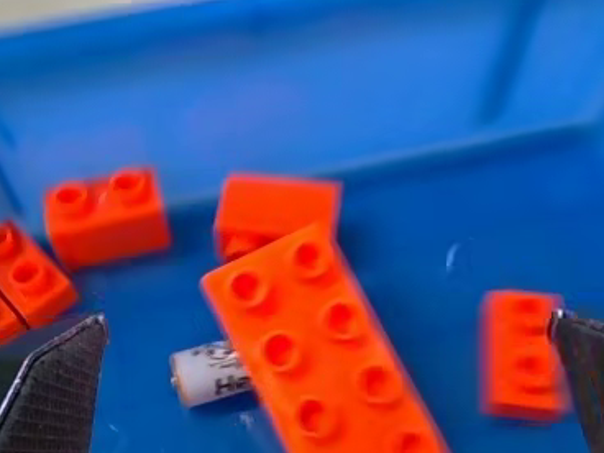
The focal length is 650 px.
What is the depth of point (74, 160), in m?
0.177
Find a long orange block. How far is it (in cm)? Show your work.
Location: (329, 371)
Edge pixels: (264, 405), (388, 340)
Size in the image = sqrt((388 - 264)^2 + (405 - 340)^2) = 140 px
True size ≈ 3.3 cm
Depth = focal length * true size / size in the image = 650 * 3.3 / 140 = 15.3 cm
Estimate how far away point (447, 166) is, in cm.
19.7
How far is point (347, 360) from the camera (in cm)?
15.1
